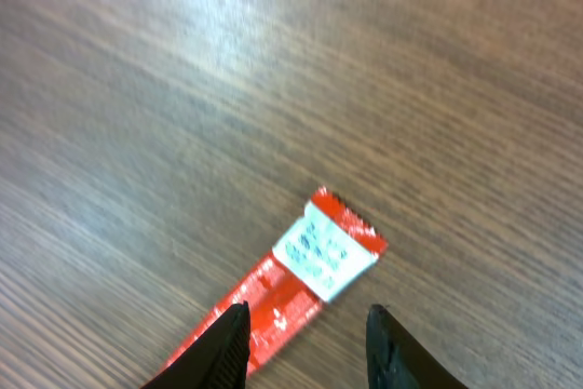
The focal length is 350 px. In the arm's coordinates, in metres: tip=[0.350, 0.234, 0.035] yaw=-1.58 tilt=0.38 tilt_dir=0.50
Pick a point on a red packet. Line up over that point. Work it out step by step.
Red packet: at (330, 246)
Going straight down, the gripper lands at: (327, 275)
Gap right in the picture ≈ 0.001 m
Gap up in the picture ≈ 0.011 m
Picture right, in the arm's axes = (cos(yaw), sin(yaw)) = (cos(-1.58), sin(-1.58)) = (-0.009, -1.000)
Picture up, in the arm's axes = (-sin(yaw), cos(yaw)) = (1.000, -0.009)
Move = gap right * picture right + gap up * picture up = 0.001 * (-0.009, -1.000) + 0.011 * (1.000, -0.009) = (0.011, -0.001) m
Target = tip + move = (0.350, 0.234) + (0.011, -0.001) = (0.361, 0.233) m
Length of the move = sqrt(0.011^2 + (-0.001)^2) = 0.011 m
Lined up before the move (within 0.02 m)? 0.011 < 0.02, so yes
